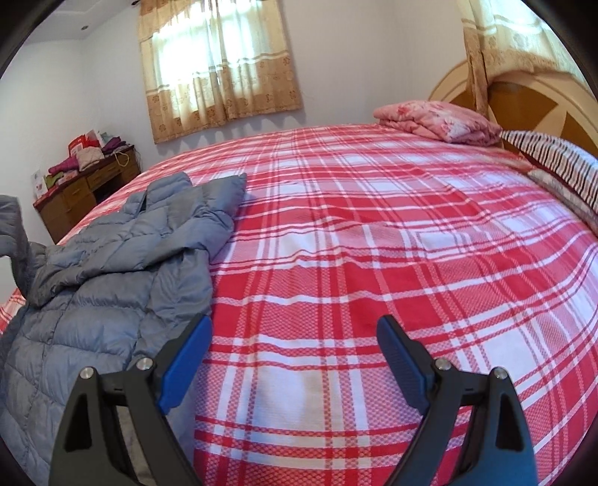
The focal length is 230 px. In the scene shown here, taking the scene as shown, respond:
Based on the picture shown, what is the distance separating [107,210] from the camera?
1.896ft

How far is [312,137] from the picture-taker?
0.852 m

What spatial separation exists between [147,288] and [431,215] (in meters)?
0.357

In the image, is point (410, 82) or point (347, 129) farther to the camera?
point (410, 82)

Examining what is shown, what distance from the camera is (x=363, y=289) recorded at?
186 mm

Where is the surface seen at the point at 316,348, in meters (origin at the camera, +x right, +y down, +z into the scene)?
(0.017, 0.065, 0.150)

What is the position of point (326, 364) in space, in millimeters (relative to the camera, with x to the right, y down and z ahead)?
(23, 72, 139)

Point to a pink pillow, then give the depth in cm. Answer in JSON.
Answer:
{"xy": [437, 121], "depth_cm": 66.9}

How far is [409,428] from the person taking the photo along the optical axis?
0.091m

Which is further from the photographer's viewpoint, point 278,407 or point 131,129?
point 131,129

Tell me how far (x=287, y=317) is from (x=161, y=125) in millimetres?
2486

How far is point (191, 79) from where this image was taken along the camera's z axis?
154.0 cm

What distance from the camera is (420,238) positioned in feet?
0.760

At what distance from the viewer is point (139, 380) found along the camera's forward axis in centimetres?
5.9

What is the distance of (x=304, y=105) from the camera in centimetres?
181.3

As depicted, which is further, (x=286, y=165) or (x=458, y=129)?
(x=458, y=129)

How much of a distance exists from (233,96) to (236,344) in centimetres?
221.2

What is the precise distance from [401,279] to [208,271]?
17.9 cm
